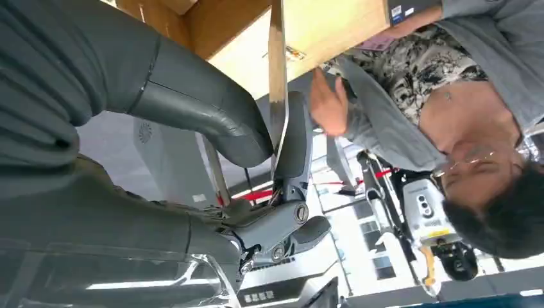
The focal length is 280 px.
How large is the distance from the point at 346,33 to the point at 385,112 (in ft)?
1.088

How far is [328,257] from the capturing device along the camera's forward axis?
17.105 ft

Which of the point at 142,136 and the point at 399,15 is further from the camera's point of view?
the point at 142,136

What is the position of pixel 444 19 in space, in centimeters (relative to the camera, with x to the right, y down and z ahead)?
(40.3, -31.9, 64.2)

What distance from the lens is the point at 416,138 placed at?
74.8 cm

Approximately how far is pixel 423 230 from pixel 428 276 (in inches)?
9.98

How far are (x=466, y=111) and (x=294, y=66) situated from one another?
1.395ft

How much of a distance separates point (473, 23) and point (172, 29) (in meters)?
0.677

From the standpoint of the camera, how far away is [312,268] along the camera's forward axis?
5294 millimetres

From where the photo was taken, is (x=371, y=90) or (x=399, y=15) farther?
(x=371, y=90)

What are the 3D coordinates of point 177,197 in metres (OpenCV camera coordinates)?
(-0.382, 0.169, 1.112)

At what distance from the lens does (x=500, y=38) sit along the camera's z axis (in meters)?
0.613

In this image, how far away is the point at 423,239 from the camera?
1.621m

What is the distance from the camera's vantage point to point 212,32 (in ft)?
0.808

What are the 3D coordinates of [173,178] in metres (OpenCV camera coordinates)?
(-0.401, 0.090, 1.123)

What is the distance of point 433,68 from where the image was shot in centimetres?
66.8

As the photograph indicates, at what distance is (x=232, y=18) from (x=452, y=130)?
0.649 metres

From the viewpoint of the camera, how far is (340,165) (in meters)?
3.646

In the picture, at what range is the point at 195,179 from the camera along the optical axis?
1208 mm

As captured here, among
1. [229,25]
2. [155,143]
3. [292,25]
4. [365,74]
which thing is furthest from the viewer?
[155,143]

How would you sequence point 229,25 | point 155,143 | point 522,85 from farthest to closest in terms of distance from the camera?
point 155,143 → point 522,85 → point 229,25

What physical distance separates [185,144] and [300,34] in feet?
2.934
